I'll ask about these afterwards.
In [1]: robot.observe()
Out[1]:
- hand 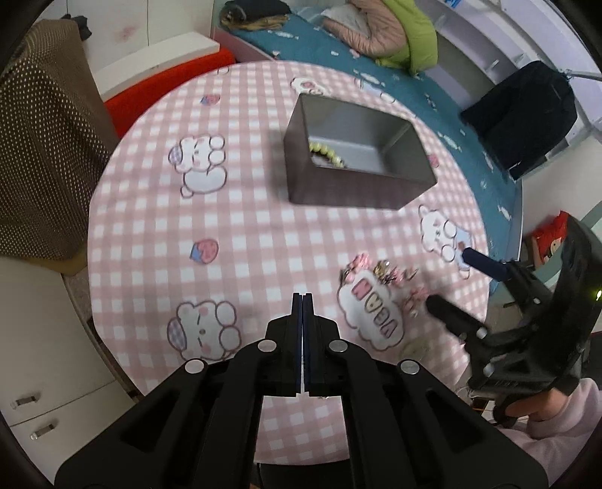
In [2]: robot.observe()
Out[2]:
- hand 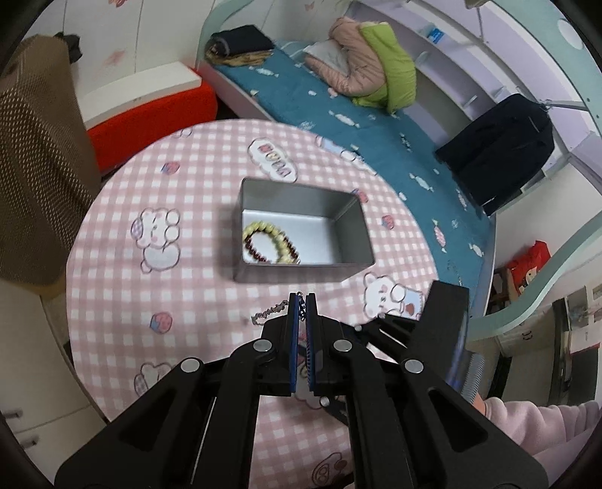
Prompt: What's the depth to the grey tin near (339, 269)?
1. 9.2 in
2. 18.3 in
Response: 1

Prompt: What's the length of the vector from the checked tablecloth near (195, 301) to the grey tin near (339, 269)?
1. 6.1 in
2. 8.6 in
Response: 1

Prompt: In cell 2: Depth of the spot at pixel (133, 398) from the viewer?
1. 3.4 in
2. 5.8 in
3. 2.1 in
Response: 2

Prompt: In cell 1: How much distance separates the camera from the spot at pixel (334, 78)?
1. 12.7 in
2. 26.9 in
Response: 1

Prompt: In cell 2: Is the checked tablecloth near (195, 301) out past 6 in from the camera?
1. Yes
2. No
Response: 1

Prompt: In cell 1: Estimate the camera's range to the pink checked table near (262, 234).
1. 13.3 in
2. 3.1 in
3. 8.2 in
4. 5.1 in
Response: 3

